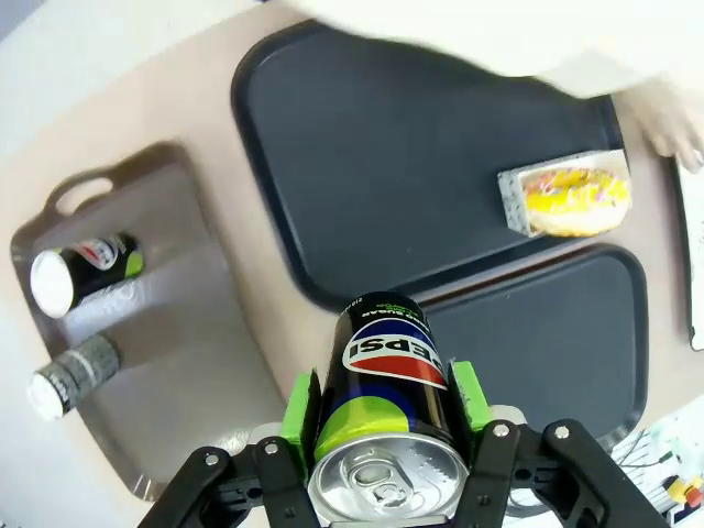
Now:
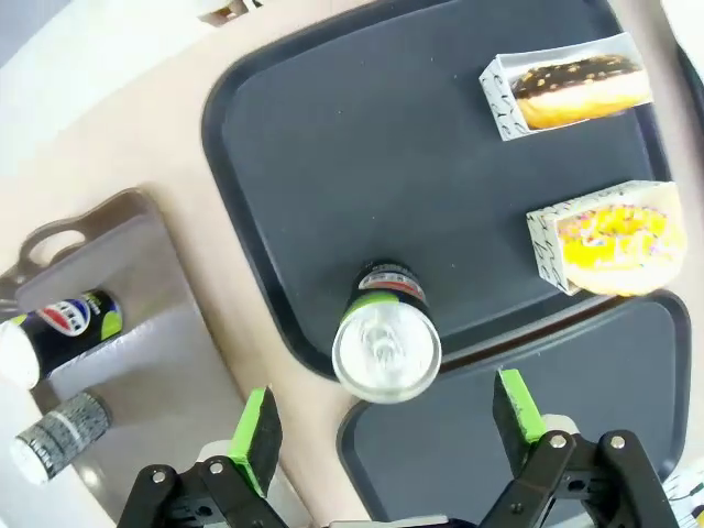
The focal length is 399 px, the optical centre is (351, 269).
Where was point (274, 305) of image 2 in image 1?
[285, 244]
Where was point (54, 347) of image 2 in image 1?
[88, 276]
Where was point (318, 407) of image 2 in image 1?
[318, 339]
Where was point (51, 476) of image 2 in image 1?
[65, 411]
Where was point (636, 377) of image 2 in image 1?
[597, 323]
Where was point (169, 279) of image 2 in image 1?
[191, 224]
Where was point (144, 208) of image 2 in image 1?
[172, 160]
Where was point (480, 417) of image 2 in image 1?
[459, 350]
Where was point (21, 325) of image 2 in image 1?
[59, 254]
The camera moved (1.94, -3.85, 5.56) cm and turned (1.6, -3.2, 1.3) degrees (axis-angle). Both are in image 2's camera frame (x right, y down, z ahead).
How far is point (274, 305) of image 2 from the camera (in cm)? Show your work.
In image 1: (285, 244)
Lens distortion: small
Corrected for the turn = (285, 244) rotated by (-1.6, 3.2, -1.3) degrees = (307, 257)
Parallax in y = 257 − 305 = -48 px
Pixels from centre = 257 − 269 = -12 px
Depth = (focal length × move down − pixels from centre × move ahead) ÷ parallax = (399 × (-3.85) − (-12) × 5.56) ÷ (-48) = (-1536.15 − (-66.72)) ÷ (-48) = -1469.43 ÷ (-48) = 30.6 cm
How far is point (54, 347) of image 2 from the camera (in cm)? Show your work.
In image 1: (88, 276)
Lens distortion: too large to triangulate
Depth by eye ≈ 22.9 cm
